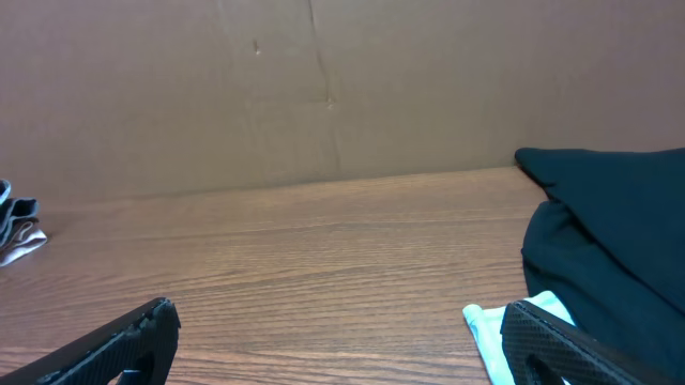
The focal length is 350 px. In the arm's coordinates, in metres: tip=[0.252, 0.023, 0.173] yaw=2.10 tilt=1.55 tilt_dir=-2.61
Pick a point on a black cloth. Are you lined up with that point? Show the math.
Black cloth: at (603, 250)
Going straight down, the gripper lands: below the picture
Offset right in the picture ≈ 0.246 m
Offset up in the picture ≈ 0.223 m
Picture right, in the arm's axes = (cos(yaw), sin(yaw)) = (cos(2.10), sin(2.10)) = (-0.505, 0.863)
Picture up, in the arm's axes = (-sin(yaw), cos(yaw)) = (-0.863, -0.505)
Move = offset right × picture right + offset up × picture up = 0.246 × (-0.505, 0.863) + 0.223 × (-0.863, -0.505) = (-0.317, 0.100) m
New position = tip + move = (0.252, 0.023) + (-0.317, 0.100) = (-0.065, 0.123) m
Distance to move = √((-0.317)² + 0.100²) = 0.332 m
Lined up (within 0.02 m)? 0.332 ≥ 0.02, so no
